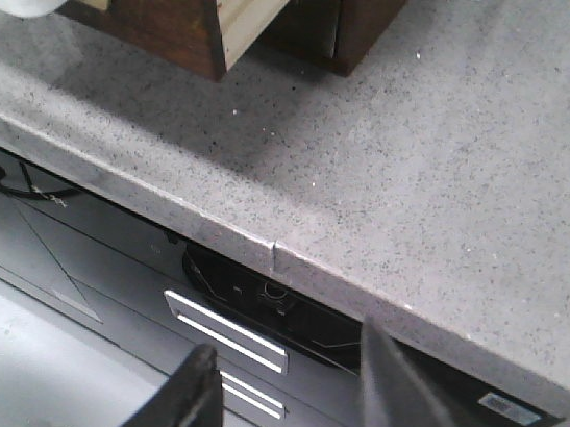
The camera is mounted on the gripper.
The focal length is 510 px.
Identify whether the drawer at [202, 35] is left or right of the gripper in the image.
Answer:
Left
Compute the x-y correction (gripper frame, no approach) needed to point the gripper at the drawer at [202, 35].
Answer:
Left: 4.4 cm; up: 7.5 cm
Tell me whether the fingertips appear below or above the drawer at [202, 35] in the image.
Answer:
Below
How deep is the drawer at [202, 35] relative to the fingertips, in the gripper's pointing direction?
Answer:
Roughly 16.9 cm
